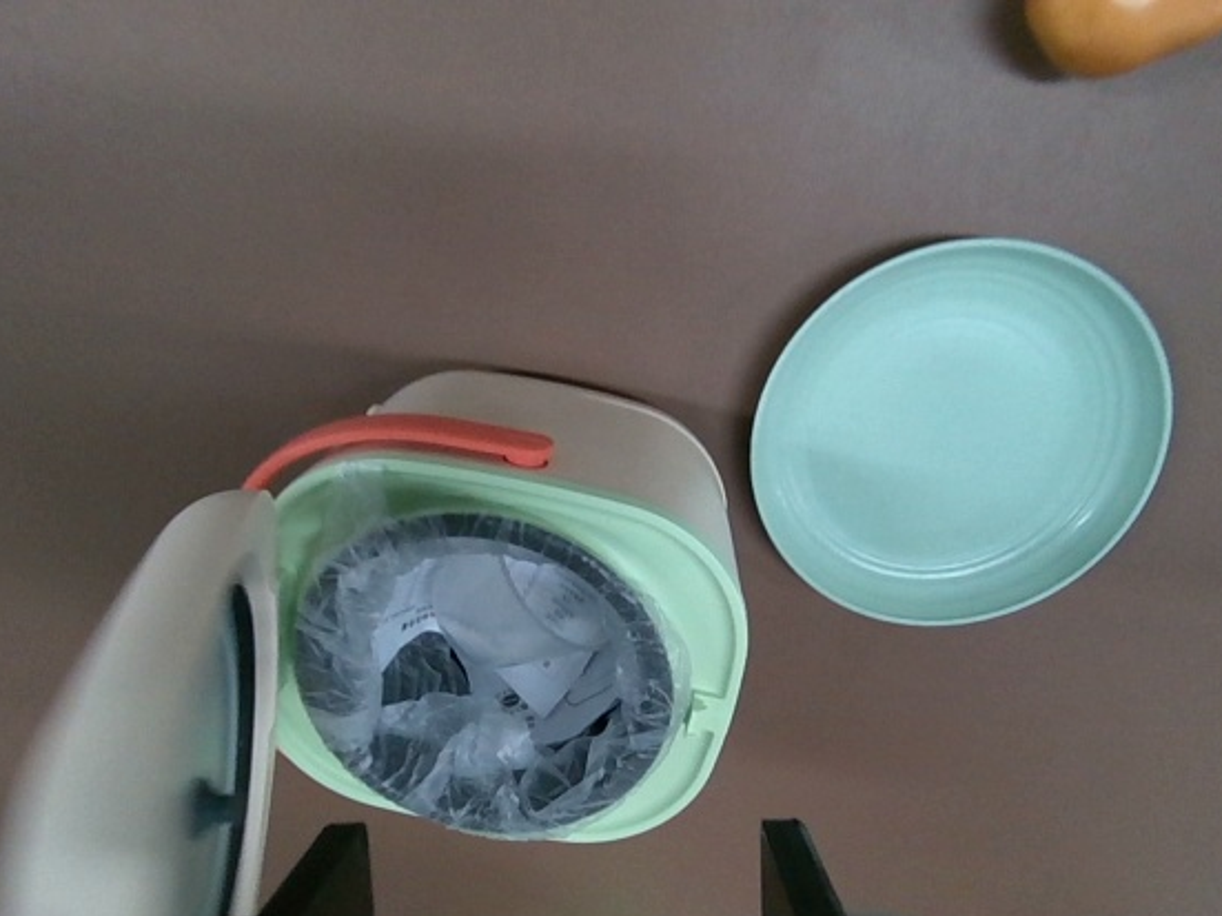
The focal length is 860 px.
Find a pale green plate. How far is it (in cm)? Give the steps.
Location: (963, 420)
Edges: (767, 529), (1156, 335)
Span in pixels = sqrt((1156 - 767)^2 + (529 - 335)^2) = 435 px
True span ≈ 19.9 cm
Distance from the camera = focal length * true span / span in pixels = 860 * 19.9 / 435 = 39.3 cm
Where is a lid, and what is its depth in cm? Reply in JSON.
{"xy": [136, 815], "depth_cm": 19.7}
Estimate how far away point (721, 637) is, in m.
0.30
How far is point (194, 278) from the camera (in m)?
0.43
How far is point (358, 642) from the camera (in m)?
0.29
